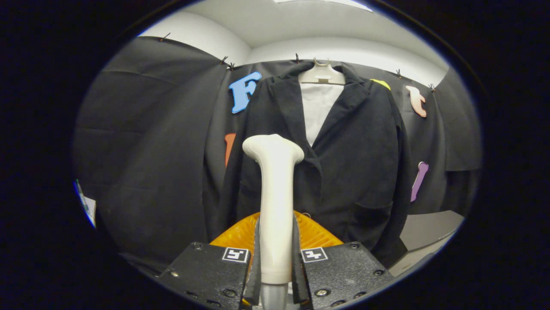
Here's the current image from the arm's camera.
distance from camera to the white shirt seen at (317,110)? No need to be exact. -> 0.29 m
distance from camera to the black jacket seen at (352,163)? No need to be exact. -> 0.24 m
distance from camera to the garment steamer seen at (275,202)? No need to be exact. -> 0.12 m
